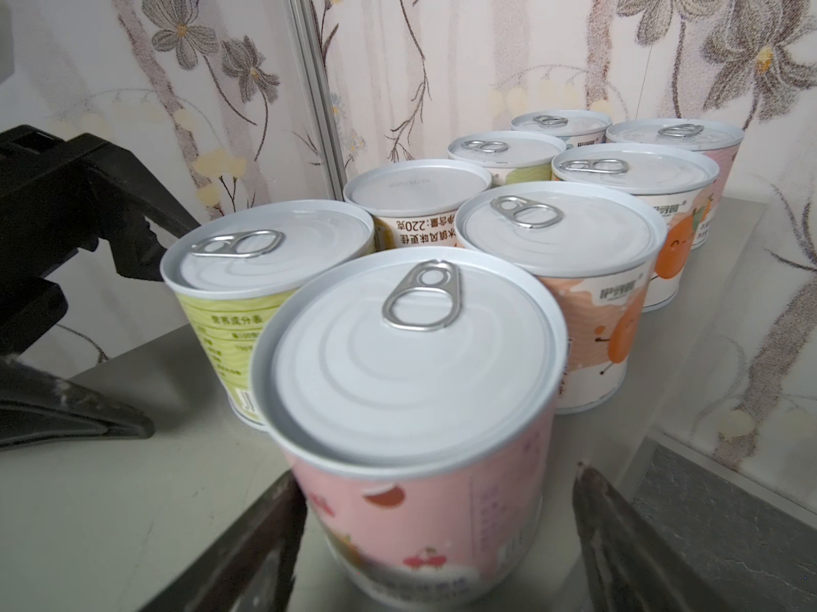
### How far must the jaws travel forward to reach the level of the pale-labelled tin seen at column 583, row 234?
5.7 centimetres

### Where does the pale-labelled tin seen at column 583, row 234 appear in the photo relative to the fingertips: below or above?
Above

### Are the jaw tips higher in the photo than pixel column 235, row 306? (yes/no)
No

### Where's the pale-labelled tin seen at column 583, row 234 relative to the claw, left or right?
Right

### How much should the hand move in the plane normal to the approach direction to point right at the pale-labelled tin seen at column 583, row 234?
Right by 5.3 centimetres; up by 4.9 centimetres

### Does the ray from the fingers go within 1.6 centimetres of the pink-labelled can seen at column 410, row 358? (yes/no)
No

